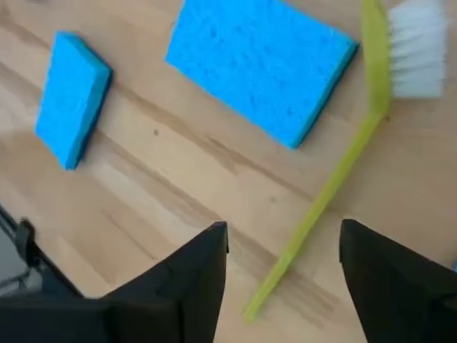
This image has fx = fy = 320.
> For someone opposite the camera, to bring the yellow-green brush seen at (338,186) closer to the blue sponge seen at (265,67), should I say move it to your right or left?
Right
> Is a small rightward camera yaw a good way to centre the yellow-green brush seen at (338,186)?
Yes
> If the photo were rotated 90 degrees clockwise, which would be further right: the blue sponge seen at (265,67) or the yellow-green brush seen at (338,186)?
The blue sponge
